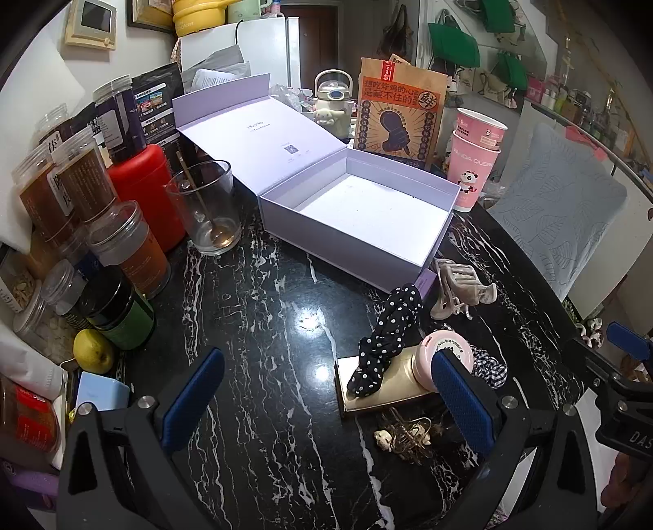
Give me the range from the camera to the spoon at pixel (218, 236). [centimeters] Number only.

30.5

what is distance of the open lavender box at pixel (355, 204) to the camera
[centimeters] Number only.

39.6

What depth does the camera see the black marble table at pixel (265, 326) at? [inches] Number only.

10.1

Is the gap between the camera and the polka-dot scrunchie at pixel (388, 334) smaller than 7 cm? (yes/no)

no

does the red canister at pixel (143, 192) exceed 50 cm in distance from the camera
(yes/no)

no

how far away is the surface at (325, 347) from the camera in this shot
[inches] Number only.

9.5

